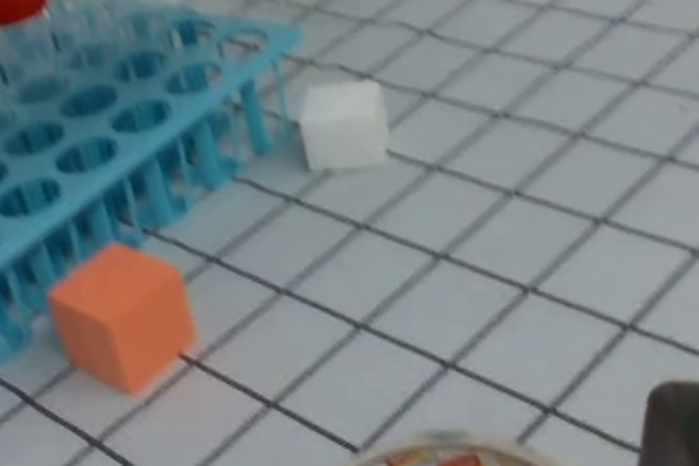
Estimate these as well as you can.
the white cube breadth	3.7 centimetres.
estimated depth of the white cube	55.5 centimetres.
